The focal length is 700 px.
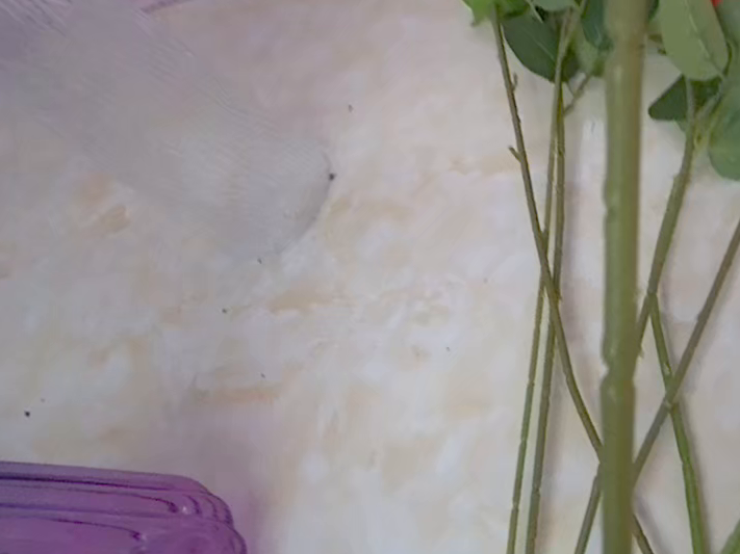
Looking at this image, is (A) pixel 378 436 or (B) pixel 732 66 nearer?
(B) pixel 732 66

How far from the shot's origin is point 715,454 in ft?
0.839

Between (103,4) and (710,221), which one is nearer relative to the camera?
(710,221)

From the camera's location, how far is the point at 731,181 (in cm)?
29.9

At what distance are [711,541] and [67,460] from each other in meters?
0.387

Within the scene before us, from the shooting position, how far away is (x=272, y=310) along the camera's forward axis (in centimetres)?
45.3

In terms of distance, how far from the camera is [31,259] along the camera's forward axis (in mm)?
640

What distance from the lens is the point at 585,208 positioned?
1.133ft

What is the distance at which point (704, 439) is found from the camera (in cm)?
26.1

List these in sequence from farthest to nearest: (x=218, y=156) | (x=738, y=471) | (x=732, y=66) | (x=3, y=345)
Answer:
(x=3, y=345), (x=218, y=156), (x=732, y=66), (x=738, y=471)

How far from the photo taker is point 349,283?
42.6 centimetres

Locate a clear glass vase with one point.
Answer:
(93, 83)

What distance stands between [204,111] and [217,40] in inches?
10.02

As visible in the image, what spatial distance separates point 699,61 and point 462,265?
159 millimetres

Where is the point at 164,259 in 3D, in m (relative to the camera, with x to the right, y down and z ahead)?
(-0.125, -0.013, 0.539)

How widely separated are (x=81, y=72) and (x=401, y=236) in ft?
0.536

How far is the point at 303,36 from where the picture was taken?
0.571 m

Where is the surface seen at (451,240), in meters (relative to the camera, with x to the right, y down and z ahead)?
(0.046, -0.019, 0.392)
